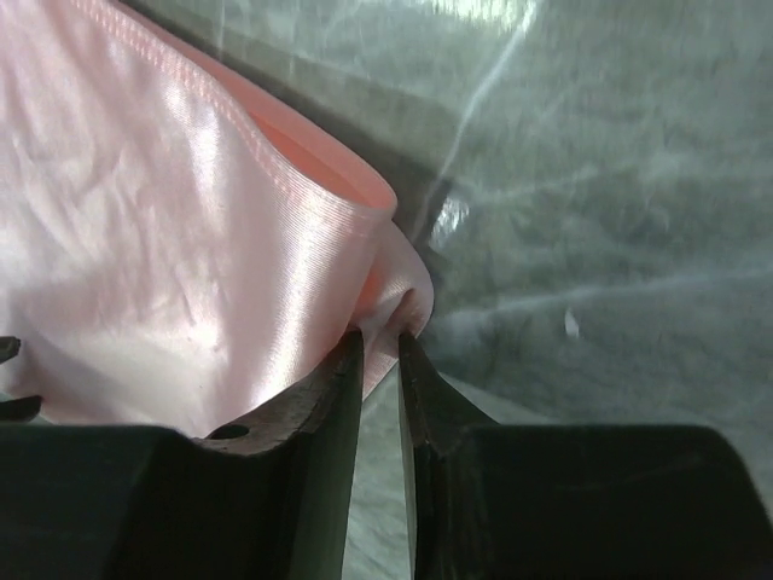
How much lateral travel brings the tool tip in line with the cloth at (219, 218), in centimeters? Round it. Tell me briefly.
Estimate: 5 centimeters to the left.
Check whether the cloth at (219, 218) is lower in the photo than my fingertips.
No.
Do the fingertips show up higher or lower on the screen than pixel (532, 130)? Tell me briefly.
The fingertips are lower in the shot.
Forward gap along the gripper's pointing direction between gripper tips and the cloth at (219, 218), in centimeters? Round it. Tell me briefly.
Roughly 4 centimeters.
